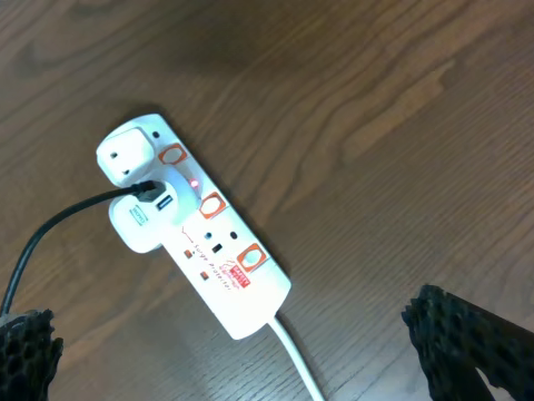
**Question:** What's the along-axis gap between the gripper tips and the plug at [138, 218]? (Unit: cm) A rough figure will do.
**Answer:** 17 cm

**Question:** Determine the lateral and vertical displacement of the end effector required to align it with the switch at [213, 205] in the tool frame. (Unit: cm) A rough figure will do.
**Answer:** left by 1 cm, then down by 6 cm

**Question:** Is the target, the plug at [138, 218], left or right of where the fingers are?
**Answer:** left

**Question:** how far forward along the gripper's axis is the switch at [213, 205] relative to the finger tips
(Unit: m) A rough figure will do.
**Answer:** 0.20 m

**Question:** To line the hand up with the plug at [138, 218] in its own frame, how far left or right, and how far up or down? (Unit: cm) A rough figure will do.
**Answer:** left by 6 cm, then down by 6 cm

